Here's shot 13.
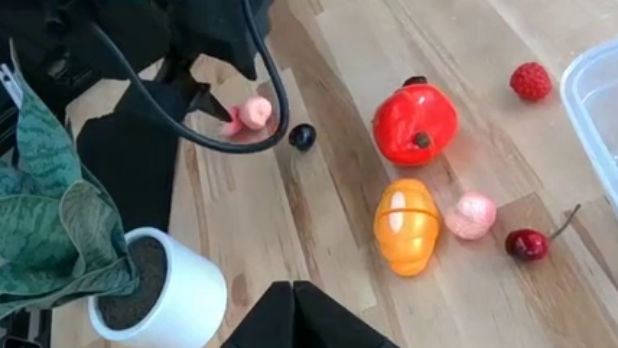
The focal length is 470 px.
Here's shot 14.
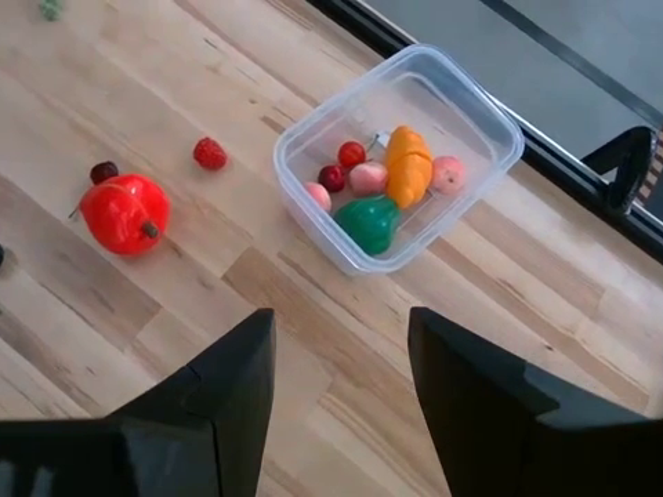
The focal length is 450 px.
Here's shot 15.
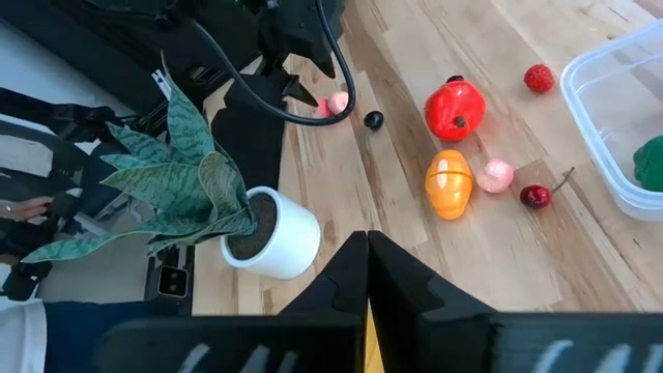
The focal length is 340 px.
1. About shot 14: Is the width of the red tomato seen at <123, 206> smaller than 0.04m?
no
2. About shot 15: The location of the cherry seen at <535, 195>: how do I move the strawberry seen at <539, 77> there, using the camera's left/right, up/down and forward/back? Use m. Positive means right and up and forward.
(-0.029, -0.115, -0.041)
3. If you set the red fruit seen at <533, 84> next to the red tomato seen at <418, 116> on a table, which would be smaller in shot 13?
red fruit
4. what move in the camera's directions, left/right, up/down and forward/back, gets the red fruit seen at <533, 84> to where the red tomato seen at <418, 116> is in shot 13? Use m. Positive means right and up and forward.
(-0.081, -0.022, 0.006)
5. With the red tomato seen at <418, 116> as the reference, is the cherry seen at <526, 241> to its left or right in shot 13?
right
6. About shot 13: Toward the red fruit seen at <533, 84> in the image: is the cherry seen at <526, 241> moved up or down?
up
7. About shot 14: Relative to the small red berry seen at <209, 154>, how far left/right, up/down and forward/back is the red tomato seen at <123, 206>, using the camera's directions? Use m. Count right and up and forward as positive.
(-0.047, -0.048, -0.058)
